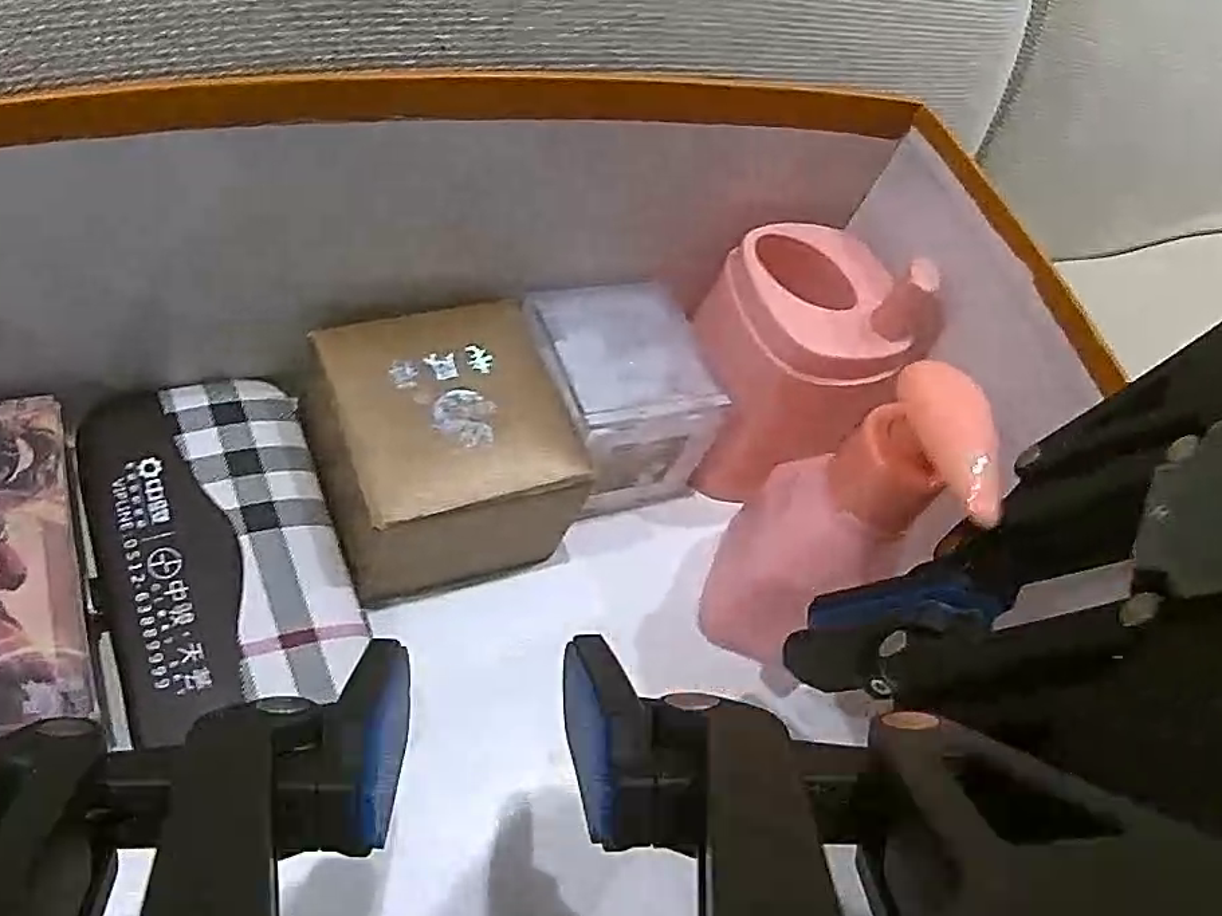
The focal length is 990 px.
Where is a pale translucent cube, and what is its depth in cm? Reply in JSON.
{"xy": [627, 386], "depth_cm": 24.6}
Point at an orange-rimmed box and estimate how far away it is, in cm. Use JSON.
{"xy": [346, 99], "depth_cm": 18.8}
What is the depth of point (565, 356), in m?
0.24
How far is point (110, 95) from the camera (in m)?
0.17
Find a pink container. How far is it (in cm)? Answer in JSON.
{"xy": [814, 361], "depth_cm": 23.6}
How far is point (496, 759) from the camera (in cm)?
22.5
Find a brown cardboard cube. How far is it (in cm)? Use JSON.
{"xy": [444, 448], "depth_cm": 22.4}
